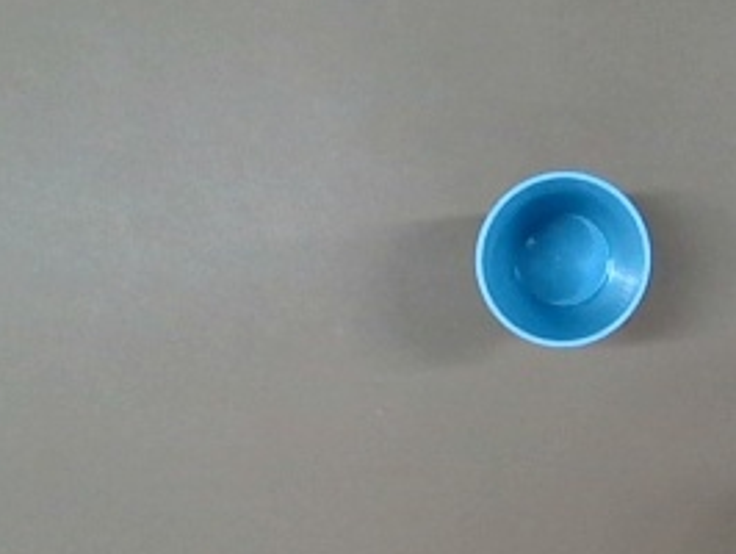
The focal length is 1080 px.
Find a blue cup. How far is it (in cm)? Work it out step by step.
Pixel: (565, 258)
Edge pixels: (563, 173), (563, 347)
Size in pixels = 347 − 173 = 174 px
Physical size ≈ 9.2 cm
Depth = focal length × physical size / size in pixels = 1080 × 9.2 / 174 = 57.1 cm
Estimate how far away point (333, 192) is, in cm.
61.5
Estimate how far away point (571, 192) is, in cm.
57.9
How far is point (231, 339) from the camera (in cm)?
62.9
